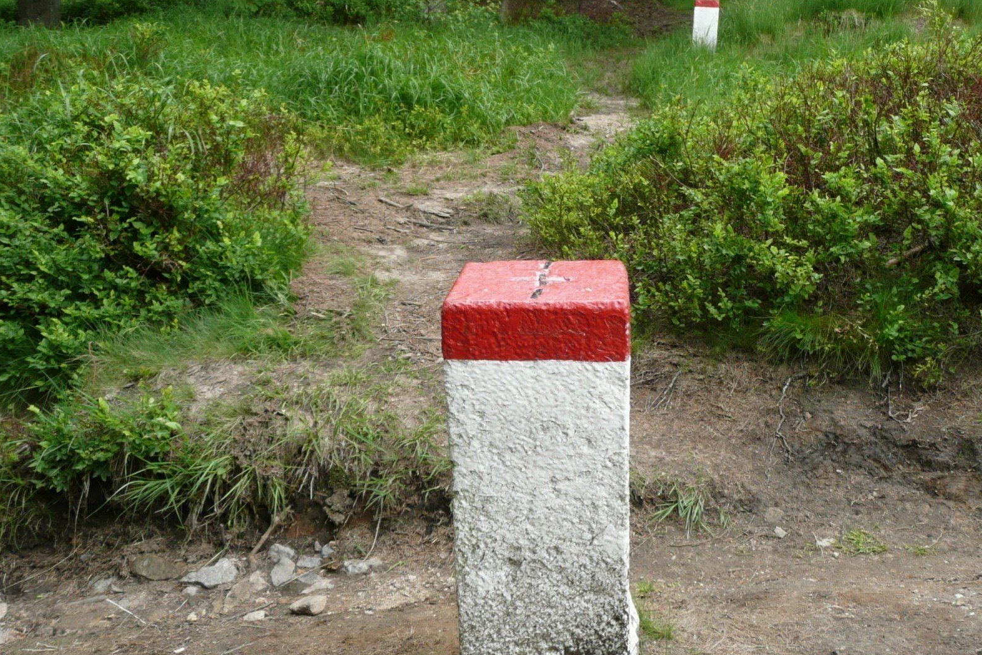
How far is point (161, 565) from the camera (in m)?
3.680
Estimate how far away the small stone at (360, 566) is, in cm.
362.3
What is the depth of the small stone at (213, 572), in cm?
360.9
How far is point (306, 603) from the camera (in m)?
3.355
